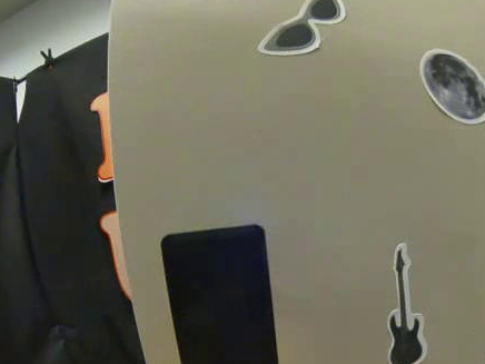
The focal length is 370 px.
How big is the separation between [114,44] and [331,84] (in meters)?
0.102

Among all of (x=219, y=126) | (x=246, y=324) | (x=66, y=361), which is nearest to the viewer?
(x=246, y=324)

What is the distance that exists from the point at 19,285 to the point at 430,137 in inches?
36.13

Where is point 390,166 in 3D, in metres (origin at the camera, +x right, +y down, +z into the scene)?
(0.060, -0.010, 0.138)

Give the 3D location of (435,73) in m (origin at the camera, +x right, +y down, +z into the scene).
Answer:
(0.087, -0.064, 0.144)

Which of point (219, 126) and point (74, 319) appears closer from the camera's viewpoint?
point (219, 126)

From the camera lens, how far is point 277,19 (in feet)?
0.505

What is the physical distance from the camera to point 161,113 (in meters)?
0.148

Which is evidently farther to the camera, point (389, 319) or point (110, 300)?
point (110, 300)

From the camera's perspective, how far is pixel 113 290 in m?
0.865

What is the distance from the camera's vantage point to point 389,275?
131mm

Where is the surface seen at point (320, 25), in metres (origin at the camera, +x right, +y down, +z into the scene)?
(0.035, -0.086, 0.152)

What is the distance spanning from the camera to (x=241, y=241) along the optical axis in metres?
0.114

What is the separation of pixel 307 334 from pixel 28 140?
92.8 centimetres

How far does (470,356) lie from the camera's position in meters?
0.120

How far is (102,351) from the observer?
30.23 inches

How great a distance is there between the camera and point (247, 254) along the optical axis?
0.368ft

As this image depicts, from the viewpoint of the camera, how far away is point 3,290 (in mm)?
728

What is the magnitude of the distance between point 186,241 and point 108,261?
0.841 metres

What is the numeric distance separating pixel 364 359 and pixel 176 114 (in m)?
0.140

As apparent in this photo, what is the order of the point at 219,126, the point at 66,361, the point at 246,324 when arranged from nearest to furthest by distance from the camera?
1. the point at 246,324
2. the point at 219,126
3. the point at 66,361

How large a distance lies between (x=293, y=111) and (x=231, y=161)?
3.4 cm

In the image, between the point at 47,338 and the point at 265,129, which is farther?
the point at 47,338
